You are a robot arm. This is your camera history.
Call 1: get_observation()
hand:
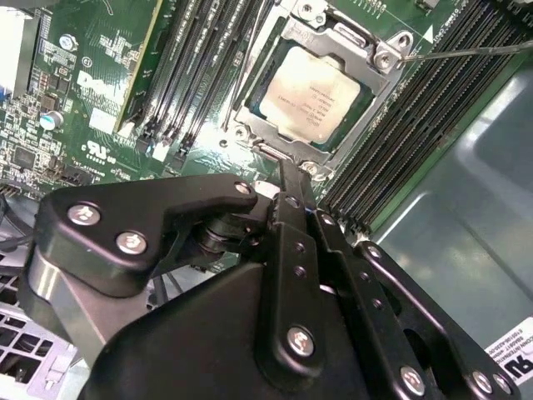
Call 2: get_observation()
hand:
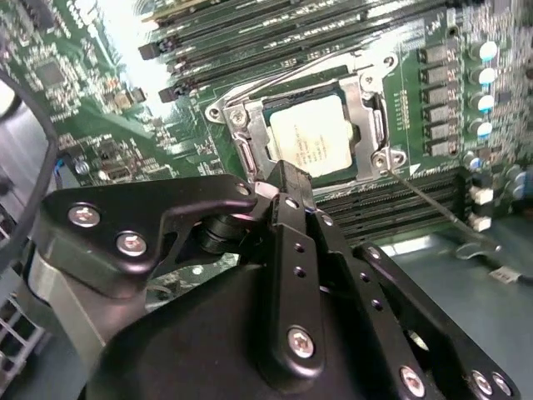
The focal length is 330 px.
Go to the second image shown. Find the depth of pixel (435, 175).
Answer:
202 mm
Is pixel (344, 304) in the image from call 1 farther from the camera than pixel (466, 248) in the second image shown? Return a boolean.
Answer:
false
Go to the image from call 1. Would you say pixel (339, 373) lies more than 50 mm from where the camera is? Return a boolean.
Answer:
true
